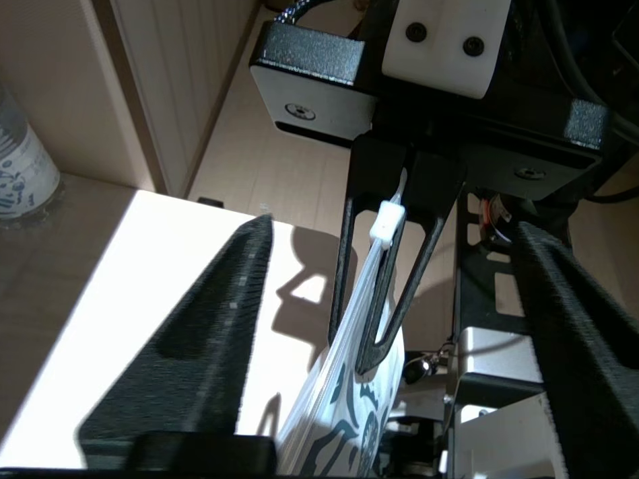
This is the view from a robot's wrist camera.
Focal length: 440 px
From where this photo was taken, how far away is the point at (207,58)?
Around 1231 millimetres
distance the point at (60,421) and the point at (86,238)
Around 143 millimetres
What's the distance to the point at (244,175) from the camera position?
Around 1218 millimetres
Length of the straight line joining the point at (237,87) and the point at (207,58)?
Around 166 millimetres
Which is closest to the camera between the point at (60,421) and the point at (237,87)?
The point at (60,421)
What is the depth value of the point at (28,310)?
Around 342 millimetres
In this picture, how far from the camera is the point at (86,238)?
Around 376 millimetres
